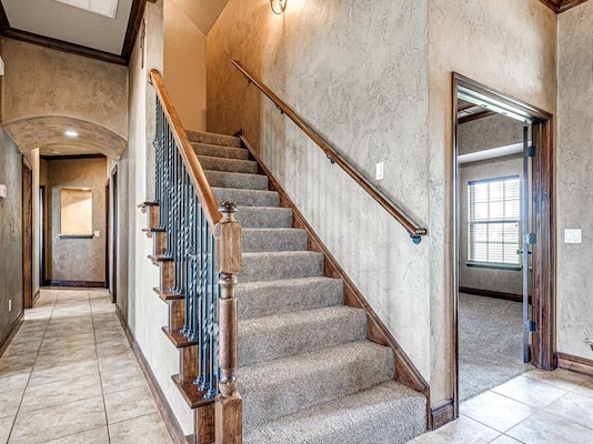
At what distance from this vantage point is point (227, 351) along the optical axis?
1496 millimetres

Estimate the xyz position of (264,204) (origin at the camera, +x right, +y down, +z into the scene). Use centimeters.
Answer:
(-30, -16, 356)

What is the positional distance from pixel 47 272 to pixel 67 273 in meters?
0.44

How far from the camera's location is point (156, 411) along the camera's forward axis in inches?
97.6

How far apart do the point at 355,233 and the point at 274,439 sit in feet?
4.81

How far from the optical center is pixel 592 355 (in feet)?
9.34

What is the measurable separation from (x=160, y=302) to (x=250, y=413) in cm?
102

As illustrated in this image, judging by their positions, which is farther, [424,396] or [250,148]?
[250,148]

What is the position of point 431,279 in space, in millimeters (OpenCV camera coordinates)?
(797, 338, 2141)

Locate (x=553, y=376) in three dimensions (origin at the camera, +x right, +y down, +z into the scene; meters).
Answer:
(2.07, 1.25, 2.86)

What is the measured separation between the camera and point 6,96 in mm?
3767

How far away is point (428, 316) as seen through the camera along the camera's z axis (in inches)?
84.2

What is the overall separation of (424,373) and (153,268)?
1940 mm

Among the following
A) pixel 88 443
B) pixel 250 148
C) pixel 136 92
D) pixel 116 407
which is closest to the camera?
pixel 88 443

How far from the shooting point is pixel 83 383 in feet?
9.77

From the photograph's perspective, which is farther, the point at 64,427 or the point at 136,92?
the point at 136,92

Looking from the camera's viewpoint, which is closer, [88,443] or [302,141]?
[88,443]

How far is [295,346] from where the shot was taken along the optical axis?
224 centimetres

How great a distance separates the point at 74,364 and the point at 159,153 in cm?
213

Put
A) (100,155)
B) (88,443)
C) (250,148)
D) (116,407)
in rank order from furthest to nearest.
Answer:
(100,155) > (250,148) > (116,407) > (88,443)

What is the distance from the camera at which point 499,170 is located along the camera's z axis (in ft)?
21.1

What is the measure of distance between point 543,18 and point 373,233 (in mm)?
2390

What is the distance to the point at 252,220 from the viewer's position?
127 inches
